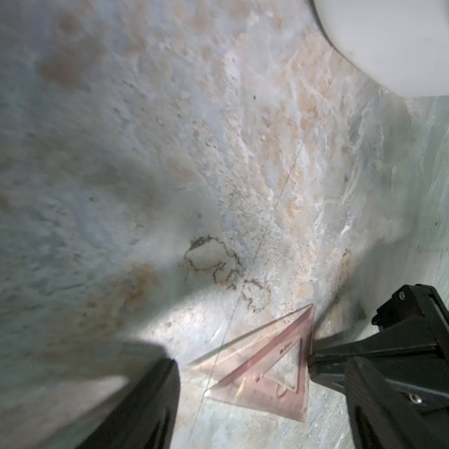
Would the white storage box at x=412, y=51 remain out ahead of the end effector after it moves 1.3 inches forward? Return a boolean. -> true
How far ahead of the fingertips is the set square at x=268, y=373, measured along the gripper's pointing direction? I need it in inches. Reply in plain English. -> The along-axis distance from the fingertips to the set square at x=268, y=373 works out to 1.2 inches.
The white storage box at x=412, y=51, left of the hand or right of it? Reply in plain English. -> Aligning the TCP with the white storage box at x=412, y=51 requires a shift to the right.
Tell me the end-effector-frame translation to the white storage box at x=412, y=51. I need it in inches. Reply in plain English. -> In the end effector's own frame, reaching the white storage box at x=412, y=51 takes a move of 2.5 inches right, 4.1 inches up and 2.6 inches forward.
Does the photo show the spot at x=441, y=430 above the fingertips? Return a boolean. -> False.
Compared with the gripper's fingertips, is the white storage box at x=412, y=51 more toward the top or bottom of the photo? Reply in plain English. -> The white storage box at x=412, y=51 is nearer the top of the photo than the gripper's fingertips.
